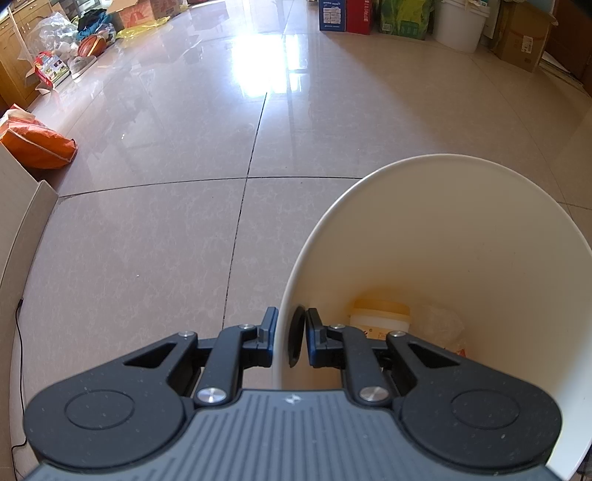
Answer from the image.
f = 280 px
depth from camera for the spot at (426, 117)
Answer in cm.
Estimated at 53.9 cm.
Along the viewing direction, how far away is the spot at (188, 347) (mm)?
Its depth is about 83 mm.
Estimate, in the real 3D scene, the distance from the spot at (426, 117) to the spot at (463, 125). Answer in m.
Around 0.103 m, point to point.
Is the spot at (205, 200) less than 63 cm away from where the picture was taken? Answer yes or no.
yes
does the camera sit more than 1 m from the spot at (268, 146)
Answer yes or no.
no
